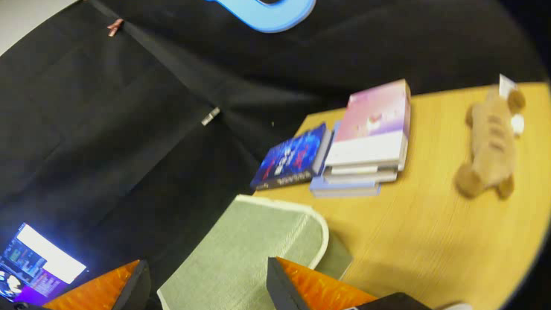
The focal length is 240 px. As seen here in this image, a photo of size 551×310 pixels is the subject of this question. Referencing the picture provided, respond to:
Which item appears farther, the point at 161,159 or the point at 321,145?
the point at 161,159

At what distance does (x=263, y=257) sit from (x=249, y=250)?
3.6 centimetres

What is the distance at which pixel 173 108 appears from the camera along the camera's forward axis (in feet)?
3.422

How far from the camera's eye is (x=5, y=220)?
1.833ft

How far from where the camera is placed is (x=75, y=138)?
2.659 feet

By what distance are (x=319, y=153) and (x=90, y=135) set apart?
943 mm

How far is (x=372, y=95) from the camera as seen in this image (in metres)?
0.546

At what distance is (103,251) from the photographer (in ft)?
2.716

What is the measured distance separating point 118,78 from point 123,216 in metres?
0.755

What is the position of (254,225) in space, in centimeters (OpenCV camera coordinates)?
(-2.8, 12.0, 35.2)

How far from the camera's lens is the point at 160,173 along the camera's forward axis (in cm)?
99.1

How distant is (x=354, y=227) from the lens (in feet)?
1.443

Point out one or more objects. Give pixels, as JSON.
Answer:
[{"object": "wooden table", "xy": [418, 236]}, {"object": "single plush toy", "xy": [489, 143]}]

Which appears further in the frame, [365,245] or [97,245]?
[97,245]

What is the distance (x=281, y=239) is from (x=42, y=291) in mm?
1055

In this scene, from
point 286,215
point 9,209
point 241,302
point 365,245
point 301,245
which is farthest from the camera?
point 9,209

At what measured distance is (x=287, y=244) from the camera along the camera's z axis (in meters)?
0.278

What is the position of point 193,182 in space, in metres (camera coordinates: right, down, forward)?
(-0.370, 0.146, 1.055)
